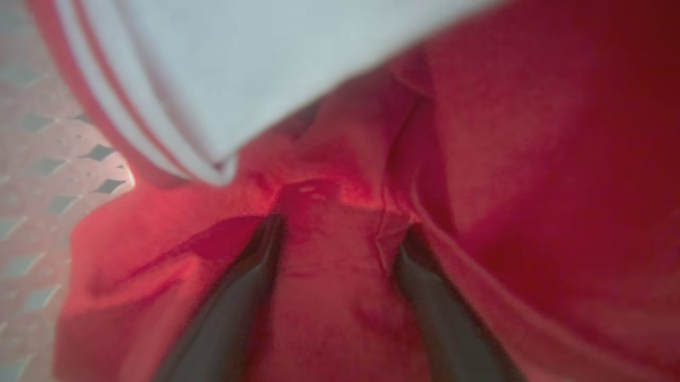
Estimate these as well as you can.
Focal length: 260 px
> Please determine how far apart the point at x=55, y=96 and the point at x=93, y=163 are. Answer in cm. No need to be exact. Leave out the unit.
3
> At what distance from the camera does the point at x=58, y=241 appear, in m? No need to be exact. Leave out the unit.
0.09
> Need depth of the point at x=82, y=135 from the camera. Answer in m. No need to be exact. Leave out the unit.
0.09
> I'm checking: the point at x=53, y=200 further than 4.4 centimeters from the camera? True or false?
true
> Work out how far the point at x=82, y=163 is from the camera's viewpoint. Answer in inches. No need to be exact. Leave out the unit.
4
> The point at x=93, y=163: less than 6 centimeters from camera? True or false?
false
